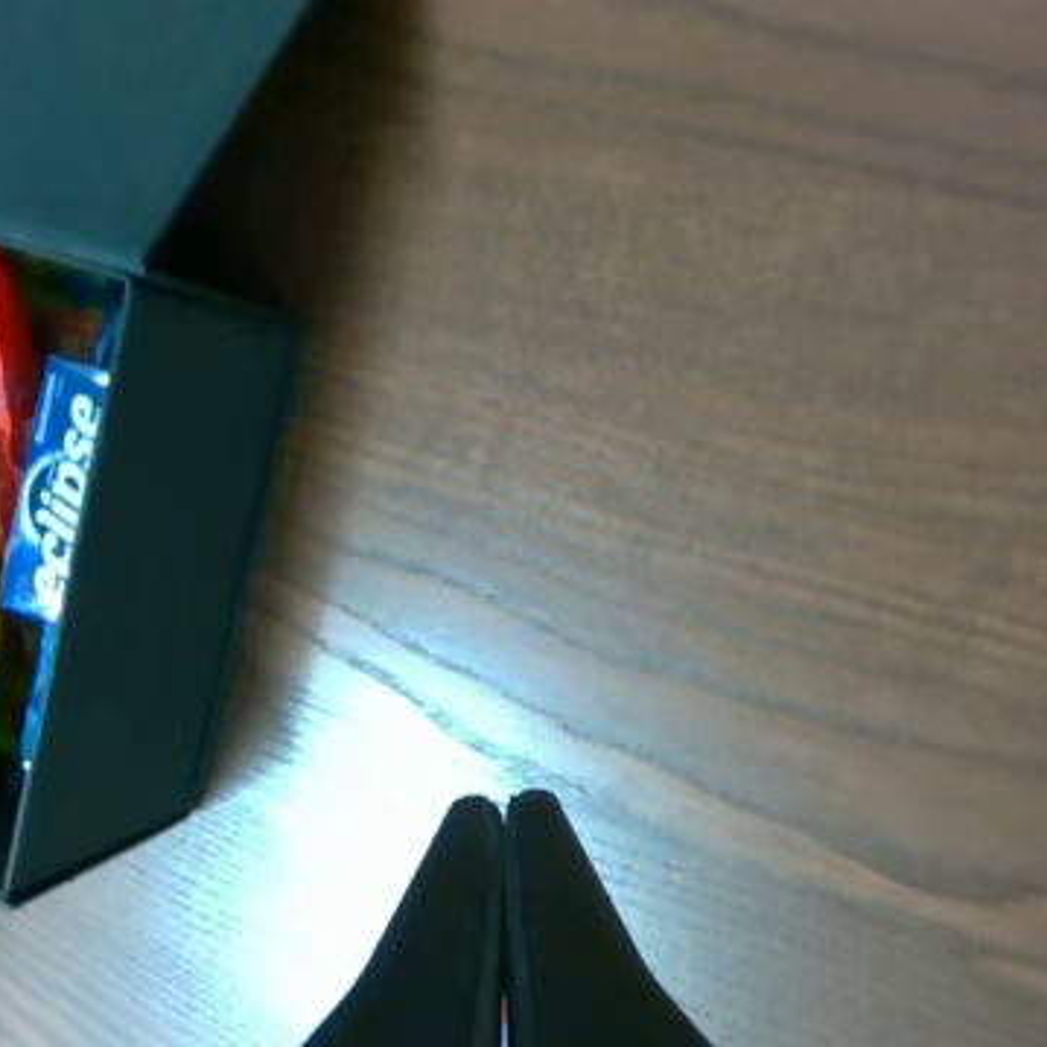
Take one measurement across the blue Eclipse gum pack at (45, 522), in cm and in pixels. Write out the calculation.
Real span ≈ 7.5 cm
Edge pixels: (26, 615), (78, 366)
Apparent span = √((78 - 26)² + (615 - 366)²) = 254 px
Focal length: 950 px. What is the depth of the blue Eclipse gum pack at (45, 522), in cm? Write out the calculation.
Depth = focal length × real span / apparent span = 950 × 7.5 / 254 = 28.1 cm
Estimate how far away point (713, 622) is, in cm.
27.0
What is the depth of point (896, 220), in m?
0.249
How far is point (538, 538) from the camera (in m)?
0.288
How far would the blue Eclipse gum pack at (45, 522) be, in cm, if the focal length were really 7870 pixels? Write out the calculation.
Depth = focal length × real span / apparent span = 7870 × 7.5 / 254 = 232.4 cm
